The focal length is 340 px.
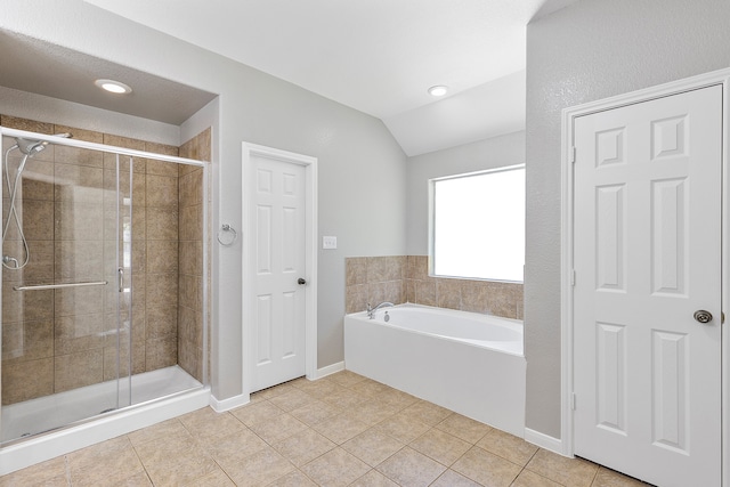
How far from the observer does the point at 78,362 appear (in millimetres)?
2459

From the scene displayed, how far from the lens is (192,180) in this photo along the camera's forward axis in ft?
9.36

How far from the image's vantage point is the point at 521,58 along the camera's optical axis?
251 centimetres

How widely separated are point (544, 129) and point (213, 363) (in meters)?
2.83

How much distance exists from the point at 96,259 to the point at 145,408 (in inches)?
44.7

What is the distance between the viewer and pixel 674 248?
1.66m

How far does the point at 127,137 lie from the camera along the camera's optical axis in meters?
2.90

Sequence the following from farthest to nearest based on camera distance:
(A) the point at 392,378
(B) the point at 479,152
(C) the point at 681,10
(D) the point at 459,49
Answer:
(B) the point at 479,152 → (A) the point at 392,378 → (D) the point at 459,49 → (C) the point at 681,10

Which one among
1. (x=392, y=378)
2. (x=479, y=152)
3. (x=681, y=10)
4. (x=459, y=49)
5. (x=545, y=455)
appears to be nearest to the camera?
(x=681, y=10)

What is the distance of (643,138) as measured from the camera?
5.72ft

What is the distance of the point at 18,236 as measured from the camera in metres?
2.16

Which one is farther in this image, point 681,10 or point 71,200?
point 71,200

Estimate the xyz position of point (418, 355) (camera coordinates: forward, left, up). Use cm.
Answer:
(274, -43, -91)

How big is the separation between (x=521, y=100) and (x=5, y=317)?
160 inches

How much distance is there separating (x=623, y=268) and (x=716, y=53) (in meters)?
1.08

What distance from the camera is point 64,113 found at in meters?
2.59

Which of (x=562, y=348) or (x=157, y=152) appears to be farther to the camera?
(x=157, y=152)

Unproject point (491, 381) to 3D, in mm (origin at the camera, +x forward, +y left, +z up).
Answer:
(2307, -866, -949)

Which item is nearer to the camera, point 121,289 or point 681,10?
point 681,10

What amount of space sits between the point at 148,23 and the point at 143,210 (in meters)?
1.42

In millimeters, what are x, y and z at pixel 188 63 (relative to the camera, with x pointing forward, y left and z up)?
(2338, 1228, 1256)

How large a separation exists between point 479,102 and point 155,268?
3288 millimetres

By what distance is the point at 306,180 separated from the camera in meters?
3.13
